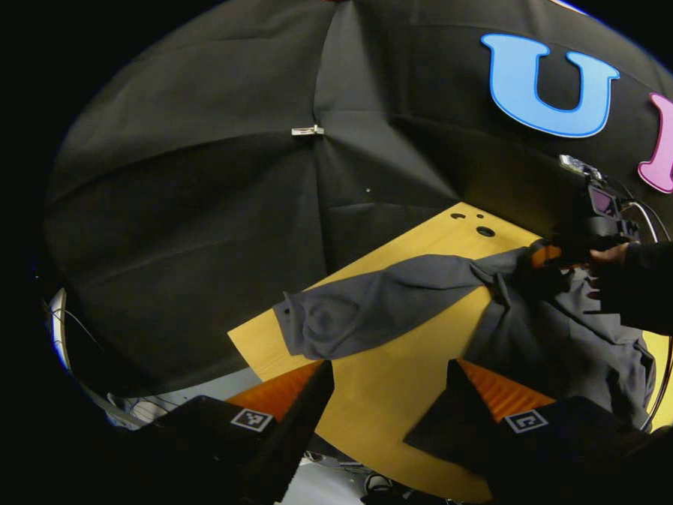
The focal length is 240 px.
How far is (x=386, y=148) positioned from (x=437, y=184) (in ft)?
0.701

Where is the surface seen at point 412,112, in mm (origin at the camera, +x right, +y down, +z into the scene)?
(198, -483, 581)

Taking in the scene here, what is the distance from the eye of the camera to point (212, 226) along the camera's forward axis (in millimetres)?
624

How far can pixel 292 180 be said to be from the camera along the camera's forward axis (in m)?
0.699

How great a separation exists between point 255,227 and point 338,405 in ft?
1.982

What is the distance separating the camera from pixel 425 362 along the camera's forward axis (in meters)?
0.274

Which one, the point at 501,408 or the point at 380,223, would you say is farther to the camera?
the point at 380,223

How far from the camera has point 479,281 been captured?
1.298ft

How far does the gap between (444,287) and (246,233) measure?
57.5 centimetres

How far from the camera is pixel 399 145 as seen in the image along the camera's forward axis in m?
0.675

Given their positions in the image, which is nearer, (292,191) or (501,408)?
(501,408)

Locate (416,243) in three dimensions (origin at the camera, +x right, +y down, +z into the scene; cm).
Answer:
(18.8, -2.5, 54.7)

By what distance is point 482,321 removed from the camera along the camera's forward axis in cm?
31.5

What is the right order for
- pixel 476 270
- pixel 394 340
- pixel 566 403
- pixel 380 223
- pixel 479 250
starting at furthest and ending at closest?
pixel 380 223 > pixel 479 250 > pixel 476 270 > pixel 394 340 > pixel 566 403

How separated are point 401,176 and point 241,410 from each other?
77.9cm

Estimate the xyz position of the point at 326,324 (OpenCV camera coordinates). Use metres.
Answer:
(-0.017, 0.113, 0.322)

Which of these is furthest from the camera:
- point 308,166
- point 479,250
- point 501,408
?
point 308,166

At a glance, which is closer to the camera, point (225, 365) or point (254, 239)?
point (254, 239)

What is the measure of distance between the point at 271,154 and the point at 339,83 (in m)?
0.321

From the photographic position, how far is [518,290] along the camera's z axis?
0.353 metres

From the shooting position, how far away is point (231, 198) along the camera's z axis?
62.1 centimetres

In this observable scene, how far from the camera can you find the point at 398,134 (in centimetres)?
66.3

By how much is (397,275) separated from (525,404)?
1.107ft
